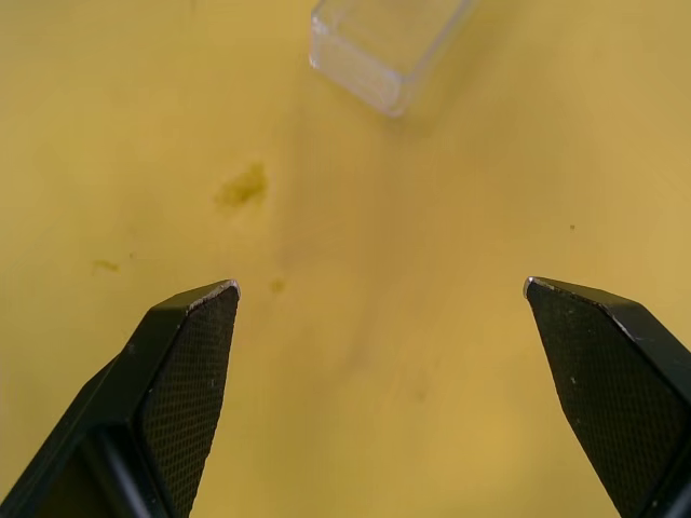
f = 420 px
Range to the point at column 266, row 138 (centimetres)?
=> 14
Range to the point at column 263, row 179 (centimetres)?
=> 14
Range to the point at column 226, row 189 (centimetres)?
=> 14
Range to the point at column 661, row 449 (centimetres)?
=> 6
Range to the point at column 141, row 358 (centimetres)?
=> 6
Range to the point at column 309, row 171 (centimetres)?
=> 14
